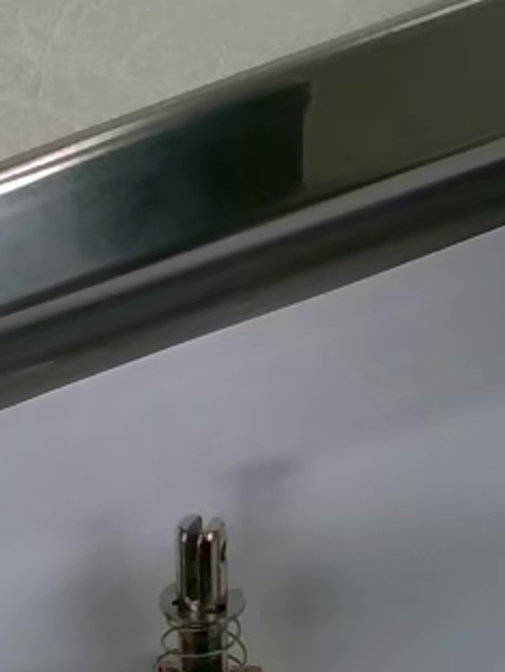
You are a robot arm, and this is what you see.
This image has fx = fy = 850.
So how far away from us is the surface at (226, 63) in this picture? In cm, please. Round it.
Answer:
10 centimetres
How far away does the surface at (222, 426) sit from the point where this was shot? In cm, please. Round it.
Answer:
11 centimetres
Say the depth of the surface at (112, 516). In cm, please. Round it.
Answer:
11 centimetres
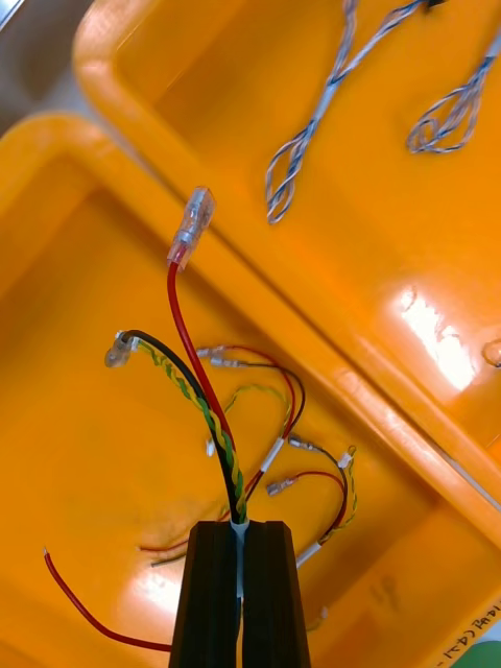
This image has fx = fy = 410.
So how far away from us is the surface at (315, 99) in this picture? In cm, please. Round it.
Answer:
22 centimetres
How far away does the surface at (199, 501) sit from the point where this was shot? In cm, please. Round it.
Answer:
26 centimetres
Say the depth of the surface at (18, 650). In cm, please. Round it.
Answer:
27 centimetres
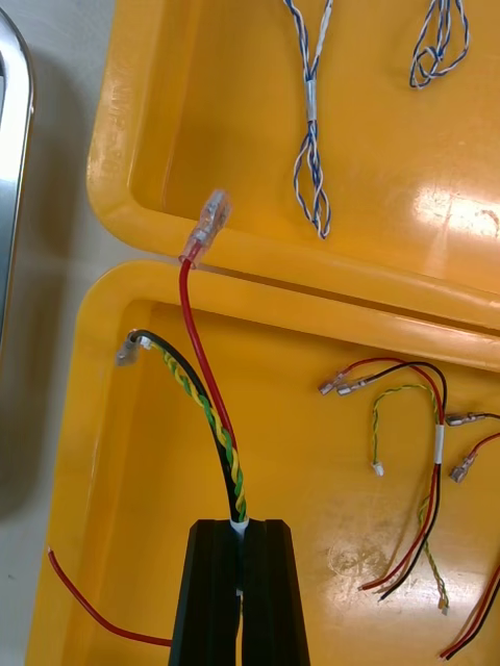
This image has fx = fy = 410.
So how far away from us is the surface at (199, 45) in this picture? In cm, please. Round it.
Answer:
20 centimetres
How far away does the surface at (430, 96) sit from the point where this was shot? In cm, please. Round it.
Answer:
21 centimetres
Say the depth of the surface at (19, 519). In cm, please. Round it.
Answer:
24 centimetres
